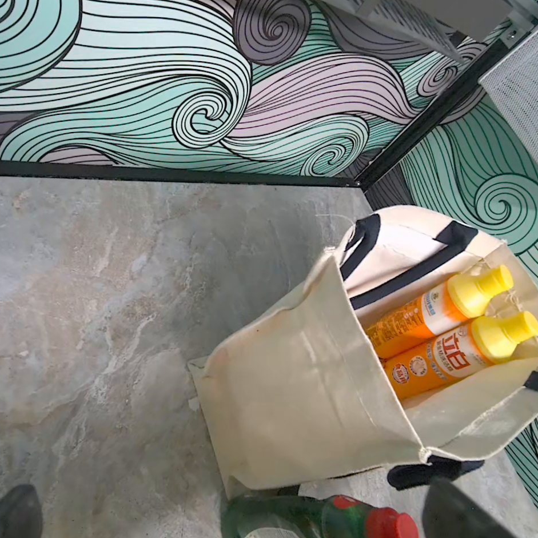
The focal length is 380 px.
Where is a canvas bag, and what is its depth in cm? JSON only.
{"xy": [305, 413], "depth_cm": 31.4}
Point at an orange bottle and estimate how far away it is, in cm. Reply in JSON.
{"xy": [457, 301], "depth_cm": 47.7}
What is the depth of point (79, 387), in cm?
39.8
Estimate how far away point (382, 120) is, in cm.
77.6
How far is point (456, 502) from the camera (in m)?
0.083
